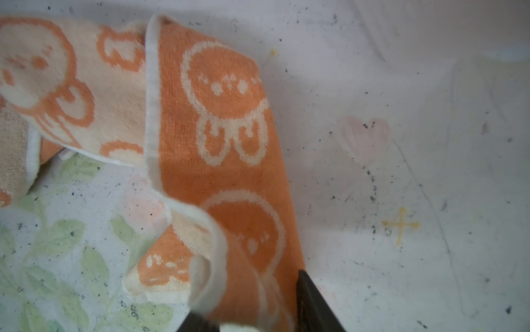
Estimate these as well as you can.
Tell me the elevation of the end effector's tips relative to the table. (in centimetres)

5.3

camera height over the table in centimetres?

14.1

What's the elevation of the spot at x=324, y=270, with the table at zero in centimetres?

0.0

